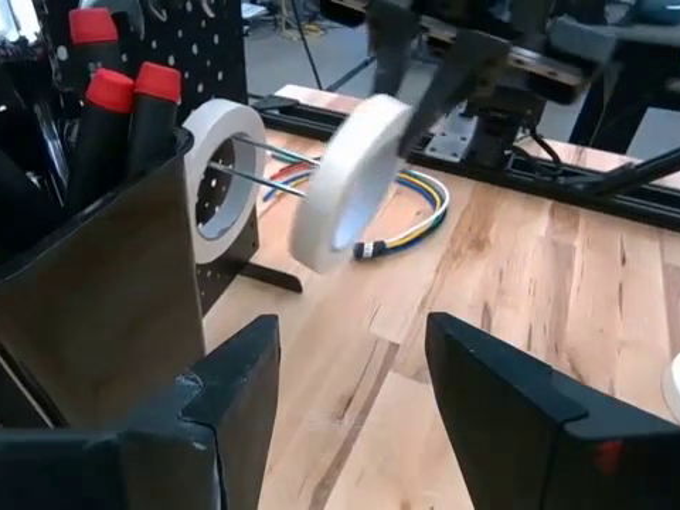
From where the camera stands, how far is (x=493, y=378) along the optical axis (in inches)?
2.97

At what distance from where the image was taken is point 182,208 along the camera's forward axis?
0.176 m

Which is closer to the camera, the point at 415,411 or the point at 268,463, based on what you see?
the point at 268,463

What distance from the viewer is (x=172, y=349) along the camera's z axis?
204 millimetres

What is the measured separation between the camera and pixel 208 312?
0.439 meters

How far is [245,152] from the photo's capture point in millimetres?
346

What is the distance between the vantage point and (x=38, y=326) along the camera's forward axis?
0.126 m

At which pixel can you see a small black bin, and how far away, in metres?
(68, 255), 0.127 metres

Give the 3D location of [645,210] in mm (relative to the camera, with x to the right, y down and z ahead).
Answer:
(375, -55, 586)

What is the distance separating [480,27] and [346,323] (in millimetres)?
271

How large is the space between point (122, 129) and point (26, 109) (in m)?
0.052

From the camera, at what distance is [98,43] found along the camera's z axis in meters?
0.152

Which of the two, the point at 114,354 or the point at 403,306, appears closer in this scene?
the point at 114,354

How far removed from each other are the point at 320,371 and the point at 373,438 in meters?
0.072

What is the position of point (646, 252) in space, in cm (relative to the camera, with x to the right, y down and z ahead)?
(35.4, -0.2, 54.9)

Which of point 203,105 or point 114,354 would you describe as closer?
point 114,354

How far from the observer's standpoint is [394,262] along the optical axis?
0.512m
